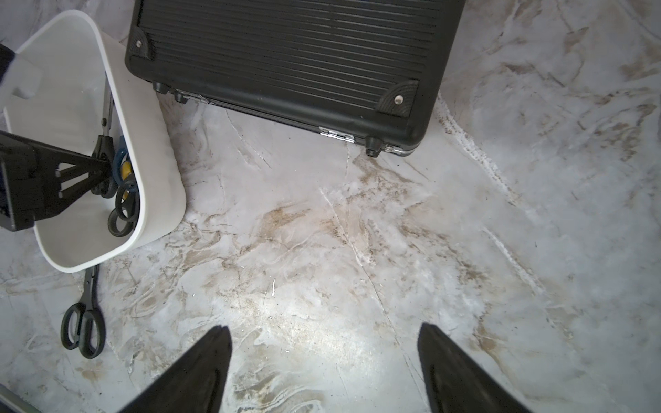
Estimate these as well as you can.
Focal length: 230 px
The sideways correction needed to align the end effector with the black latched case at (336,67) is 6 mm to the right.
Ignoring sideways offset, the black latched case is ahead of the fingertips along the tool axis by 142 mm.
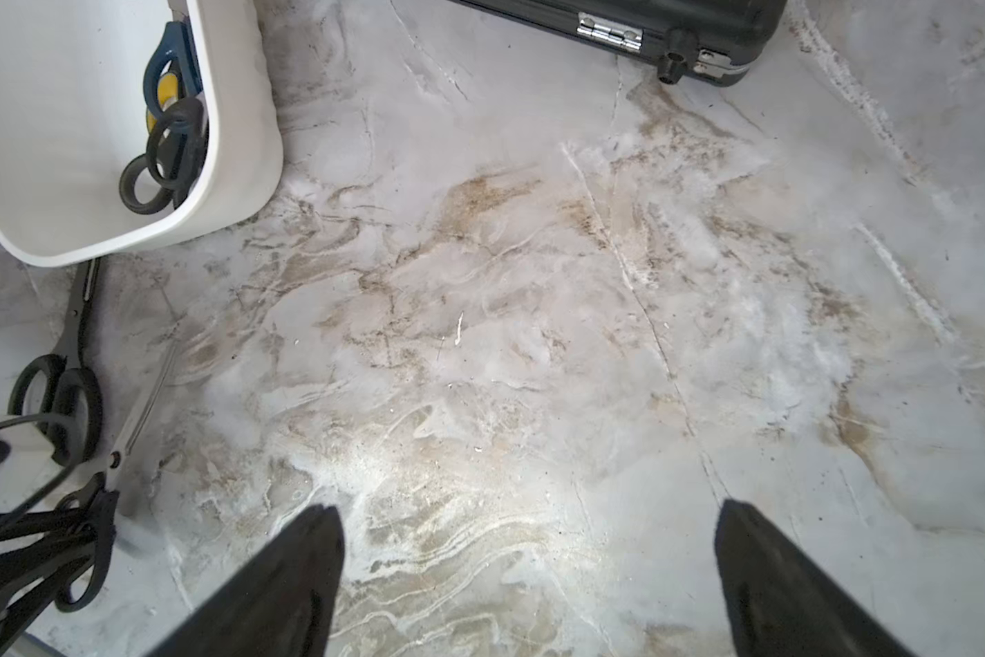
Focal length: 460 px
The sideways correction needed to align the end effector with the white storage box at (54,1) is 316 mm to the left.
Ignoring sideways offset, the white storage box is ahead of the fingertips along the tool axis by 278 mm.
